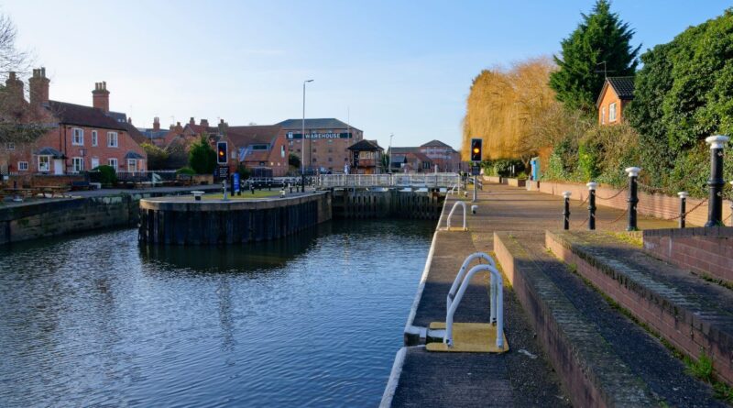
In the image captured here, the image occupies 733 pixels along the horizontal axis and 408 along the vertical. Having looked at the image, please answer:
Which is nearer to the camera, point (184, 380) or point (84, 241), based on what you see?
point (184, 380)

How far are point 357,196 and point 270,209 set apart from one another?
714 inches

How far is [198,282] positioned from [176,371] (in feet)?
28.1

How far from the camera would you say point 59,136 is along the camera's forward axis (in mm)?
52406

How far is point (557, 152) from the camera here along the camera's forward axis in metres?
38.1

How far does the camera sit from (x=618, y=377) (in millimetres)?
4637

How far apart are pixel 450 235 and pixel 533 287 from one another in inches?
400

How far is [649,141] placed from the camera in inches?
786

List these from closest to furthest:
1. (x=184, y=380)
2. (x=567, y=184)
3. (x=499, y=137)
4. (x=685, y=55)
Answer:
(x=184, y=380) < (x=685, y=55) < (x=567, y=184) < (x=499, y=137)

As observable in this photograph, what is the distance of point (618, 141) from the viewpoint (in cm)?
2909

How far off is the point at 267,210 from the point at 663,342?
2504 centimetres

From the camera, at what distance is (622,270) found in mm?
7039

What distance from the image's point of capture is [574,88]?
43.0m

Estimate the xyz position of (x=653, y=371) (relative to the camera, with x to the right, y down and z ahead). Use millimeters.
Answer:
(2449, 1430, 4844)

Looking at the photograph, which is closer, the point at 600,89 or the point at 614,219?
the point at 614,219

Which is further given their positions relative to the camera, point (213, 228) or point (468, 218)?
point (213, 228)

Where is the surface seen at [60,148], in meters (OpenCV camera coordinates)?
(-28.33, -5.08, 52.50)

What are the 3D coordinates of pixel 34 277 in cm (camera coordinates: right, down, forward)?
(-1126, 248, 1925)

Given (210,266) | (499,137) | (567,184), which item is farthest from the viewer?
(499,137)

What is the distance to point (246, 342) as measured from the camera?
38.9 ft

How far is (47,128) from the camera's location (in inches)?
1420

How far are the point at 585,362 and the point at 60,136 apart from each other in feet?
186

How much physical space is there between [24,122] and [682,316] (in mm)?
39685
